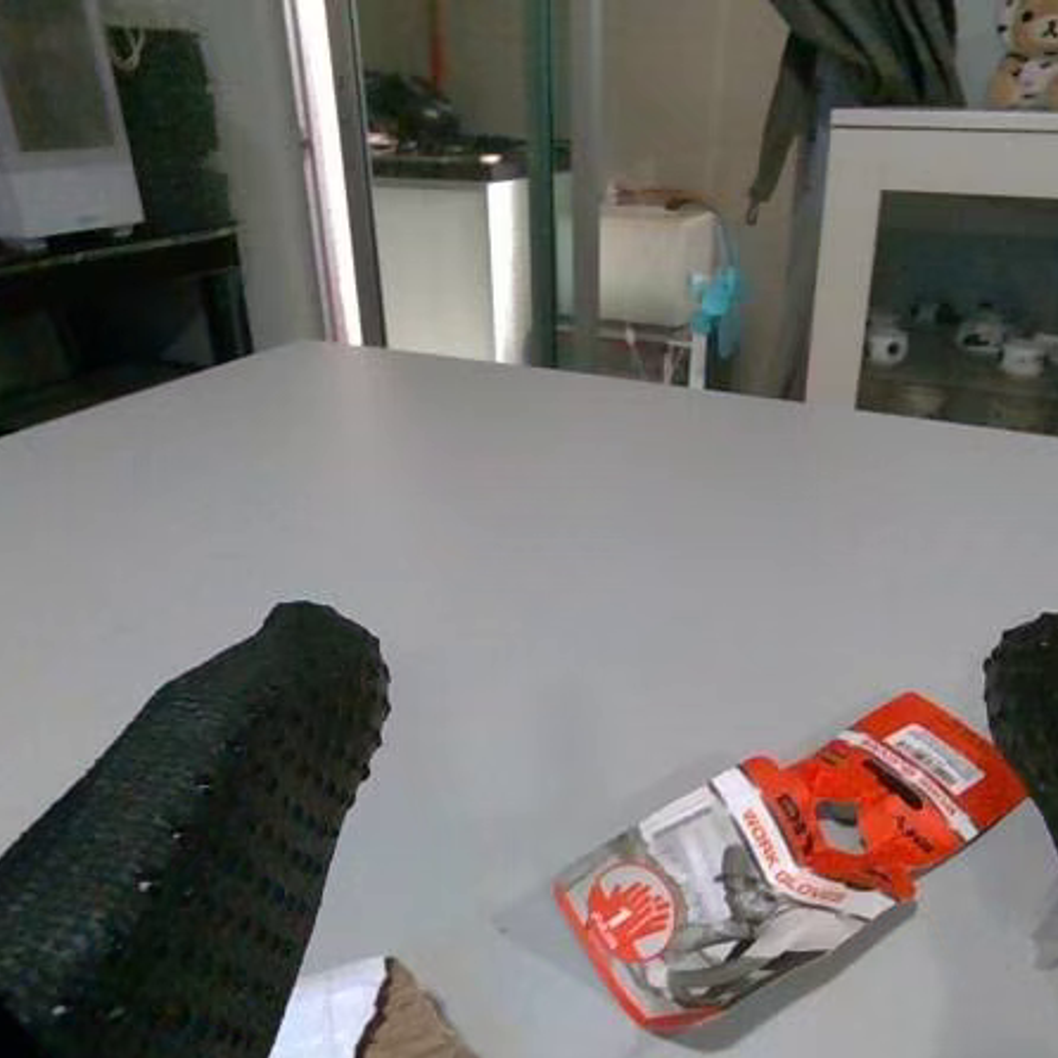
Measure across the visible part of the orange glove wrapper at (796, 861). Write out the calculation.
Actual size ≈ 5.9 cm
Edge pixels: (740, 763), (846, 946)
Apparent size = √((846 − 740)² + (946 − 763)²) = 211 px
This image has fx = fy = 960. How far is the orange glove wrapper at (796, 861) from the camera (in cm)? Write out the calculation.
Distance = focal length × actual size ÷ apparent size = 960 × 5.9 ÷ 211 = 26.8 cm
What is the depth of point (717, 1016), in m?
0.211
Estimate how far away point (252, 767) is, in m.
0.072
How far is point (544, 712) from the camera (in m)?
0.334
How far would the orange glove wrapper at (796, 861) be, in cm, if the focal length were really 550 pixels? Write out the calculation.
Distance = focal length × actual size ÷ apparent size = 550 × 5.9 ÷ 211 = 15.4 cm
